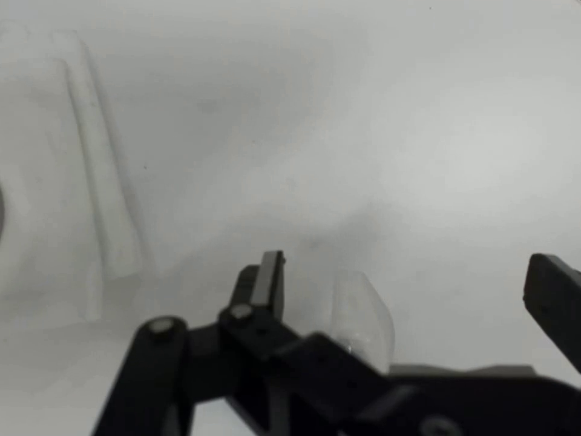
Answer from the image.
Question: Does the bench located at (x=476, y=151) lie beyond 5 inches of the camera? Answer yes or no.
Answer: Yes

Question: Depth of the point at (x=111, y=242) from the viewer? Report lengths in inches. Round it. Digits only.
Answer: 10

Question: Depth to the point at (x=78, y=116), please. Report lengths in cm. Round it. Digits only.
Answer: 26

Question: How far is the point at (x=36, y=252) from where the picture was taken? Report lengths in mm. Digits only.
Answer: 259

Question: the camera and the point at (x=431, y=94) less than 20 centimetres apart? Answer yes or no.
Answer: No

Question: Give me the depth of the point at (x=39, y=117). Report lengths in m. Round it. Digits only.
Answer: 0.26

